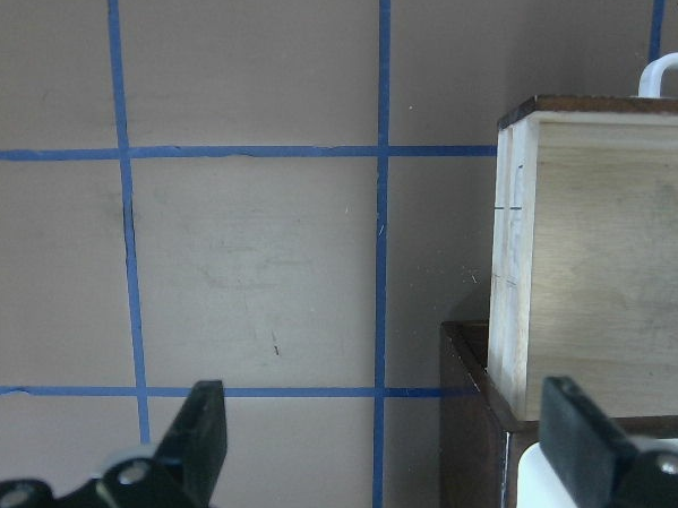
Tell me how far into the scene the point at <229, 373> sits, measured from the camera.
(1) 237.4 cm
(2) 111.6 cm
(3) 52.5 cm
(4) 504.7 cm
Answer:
(3)
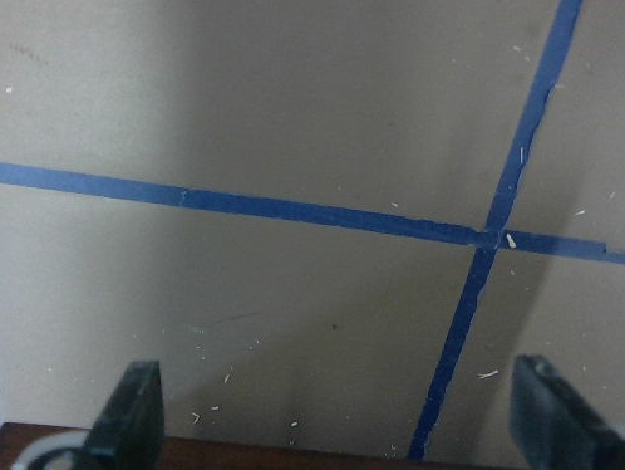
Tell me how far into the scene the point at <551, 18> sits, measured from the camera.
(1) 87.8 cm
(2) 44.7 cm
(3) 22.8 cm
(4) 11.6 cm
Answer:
(3)
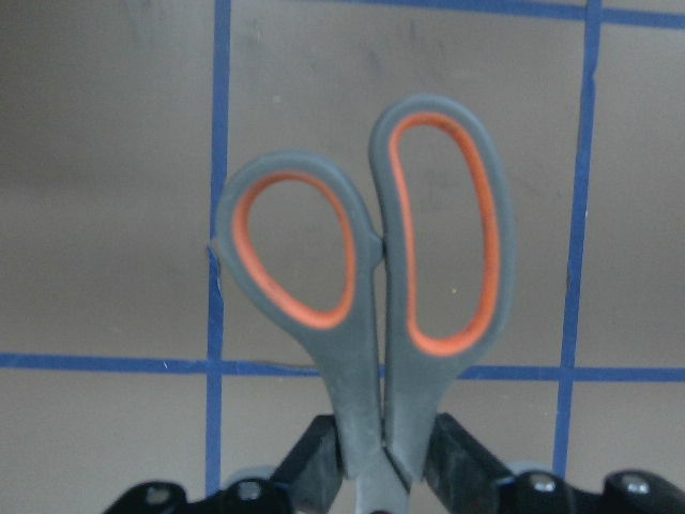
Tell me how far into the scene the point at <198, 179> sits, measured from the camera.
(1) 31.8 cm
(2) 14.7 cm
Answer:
(1)
